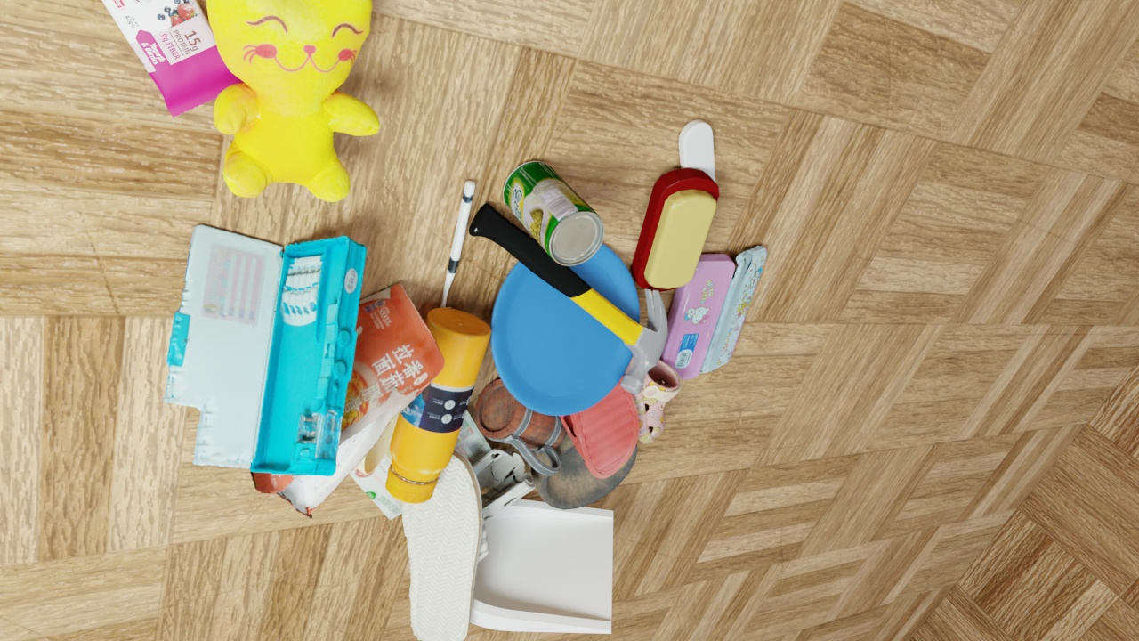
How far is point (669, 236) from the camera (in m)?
1.018
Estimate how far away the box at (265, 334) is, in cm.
78.1
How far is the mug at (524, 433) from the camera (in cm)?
108.5
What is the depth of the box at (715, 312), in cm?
119.0
